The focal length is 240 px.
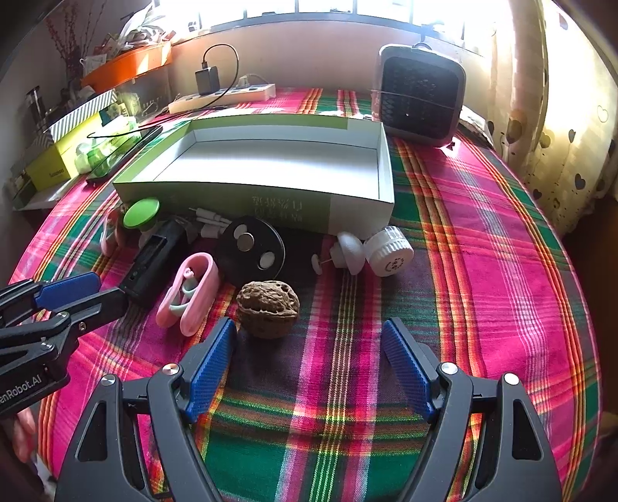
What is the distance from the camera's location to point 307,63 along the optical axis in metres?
0.440

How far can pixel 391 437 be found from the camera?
0.084 m

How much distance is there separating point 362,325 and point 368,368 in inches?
0.96

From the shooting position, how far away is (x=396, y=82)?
0.209m

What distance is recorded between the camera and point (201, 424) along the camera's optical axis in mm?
87

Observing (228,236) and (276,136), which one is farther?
(276,136)

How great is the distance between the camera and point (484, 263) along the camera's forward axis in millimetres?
145

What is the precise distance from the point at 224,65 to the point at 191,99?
0.176 meters

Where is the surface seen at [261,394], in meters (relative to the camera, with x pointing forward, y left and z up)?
(0.100, 0.022, -0.065)

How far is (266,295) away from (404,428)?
9.4cm

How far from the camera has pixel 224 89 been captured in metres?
0.413

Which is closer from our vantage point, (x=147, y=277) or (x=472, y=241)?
(x=147, y=277)

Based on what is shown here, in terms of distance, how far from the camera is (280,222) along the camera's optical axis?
16.5 cm

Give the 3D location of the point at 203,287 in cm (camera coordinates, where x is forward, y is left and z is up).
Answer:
(11.8, 5.5, -1.5)

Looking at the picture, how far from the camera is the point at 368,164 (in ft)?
0.713

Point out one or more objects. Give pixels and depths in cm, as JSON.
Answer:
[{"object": "plaid cloth", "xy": [482, 270], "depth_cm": 14.2}]

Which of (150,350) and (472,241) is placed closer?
(150,350)

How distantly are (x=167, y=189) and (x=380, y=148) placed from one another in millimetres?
196
